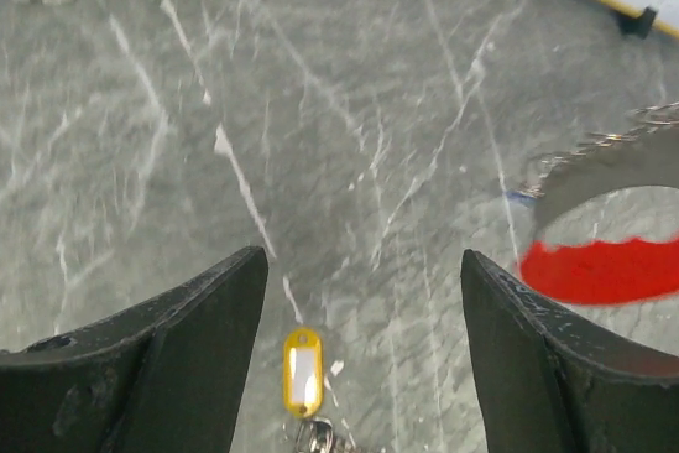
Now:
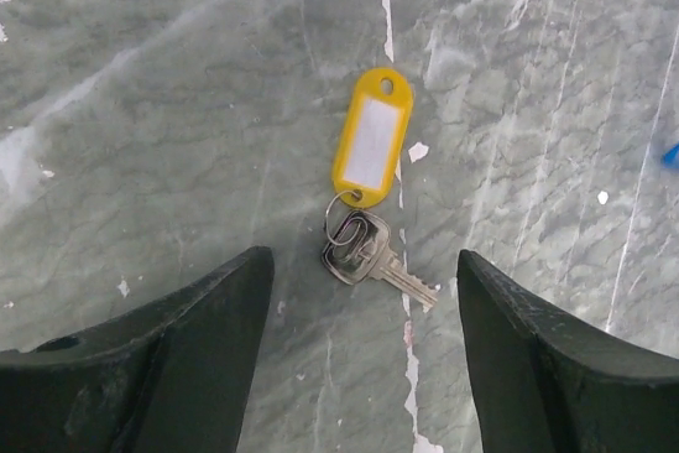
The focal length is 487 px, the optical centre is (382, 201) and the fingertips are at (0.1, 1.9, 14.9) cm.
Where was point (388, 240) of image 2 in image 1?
[334, 431]
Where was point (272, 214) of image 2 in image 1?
[255, 439]
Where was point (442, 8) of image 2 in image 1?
[323, 279]
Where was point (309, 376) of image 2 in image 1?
out of view
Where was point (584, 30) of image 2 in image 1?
[430, 243]
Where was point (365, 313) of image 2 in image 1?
out of view
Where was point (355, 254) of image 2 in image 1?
[314, 447]
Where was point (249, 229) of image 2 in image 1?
out of view
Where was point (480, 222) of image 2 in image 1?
[399, 394]
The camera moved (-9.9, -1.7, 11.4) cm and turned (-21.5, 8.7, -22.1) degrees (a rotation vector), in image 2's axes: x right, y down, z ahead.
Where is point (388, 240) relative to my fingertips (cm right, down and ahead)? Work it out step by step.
In image 1: (334, 431)
Lens distortion: small
Corrected for the turn = (334, 431) rotated by (21.5, -8.7, 22.1) degrees = (220, 195)
Parallax in x = 220 - 388 = -168 px
Pixels from centre = 220 - 382 = -162 px
Depth = (focal length × move right - pixels from centre × move ahead) / parallax = (487 × (-9.9) - (-162) × 11.4) / (-168) = (-4821.3 - (-1846.8)) / (-168) = -2974.5 / (-168) = 17.7 cm
Right of the camera = (x - centre x) × depth / focal length = (388 - 382) × 17.7 / 487 = 0.2 cm
Down from the camera = (y - centre y) × depth / focal length = (240 - 201) × 17.7 / 487 = 1.4 cm
From the fingertips = (right, down, depth) - fingertips = (0.2, 1.4, 17.7) - (0.1, 1.9, 14.9) = (0.1, -0.5, 2.8) cm
If I closed now, would that point be between the fingertips? no
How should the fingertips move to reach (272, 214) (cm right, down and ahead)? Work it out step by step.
In image 1: (255, 439)
Lens distortion: small
Corrected for the turn = (255, 439) rotated by (21.5, -8.7, 22.1) degrees = (142, 176)
Parallax in x = 142 - 272 = -130 px
Pixels from centre = 142 - 382 = -240 px
Depth = (focal length × move right - pixels from centre × move ahead) / parallax = (487 × (-9.9) - (-240) × 11.4) / (-130) = (-4821.3 - (-2736)) / (-130) = -2085.3 / (-130) = 16.0 cm
Right of the camera = (x - centre x) × depth / focal length = (272 - 382) × 16.0 / 487 = -3.6 cm
Down from the camera = (y - centre y) × depth / focal length = (214 - 201) × 16.0 / 487 = 0.4 cm
From the fingertips = (right, down, depth) - fingertips = (-3.6, 0.4, 16.0) - (0.1, 1.9, 14.9) = (-3.7, -1.5, 1.1) cm
If I closed now, would that point be between the fingertips? no
